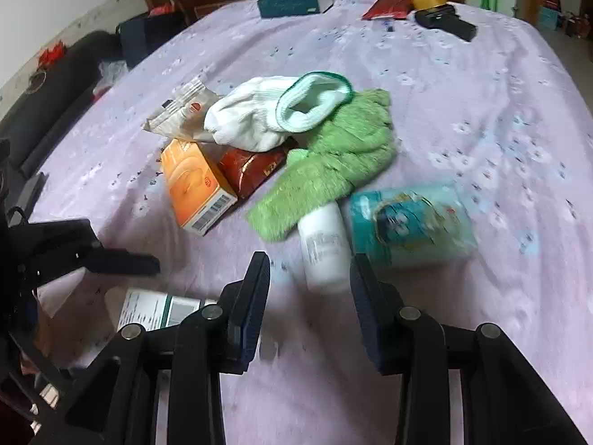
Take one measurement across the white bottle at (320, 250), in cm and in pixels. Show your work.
Real size ≈ 2.9 cm
Edges: (301, 253), (349, 246)
Apparent size = √((349 - 301)² + (253 - 246)²) = 49 px
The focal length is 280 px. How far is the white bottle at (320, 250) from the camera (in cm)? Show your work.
Distance from the camera = focal length × real size / apparent size = 280 × 2.9 / 49 = 16.6 cm
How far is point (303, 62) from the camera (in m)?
0.35
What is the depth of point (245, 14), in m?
0.59
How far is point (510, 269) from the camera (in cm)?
14.4
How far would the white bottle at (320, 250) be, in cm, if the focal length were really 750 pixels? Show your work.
Distance from the camera = focal length × real size / apparent size = 750 × 2.9 / 49 = 44.4 cm
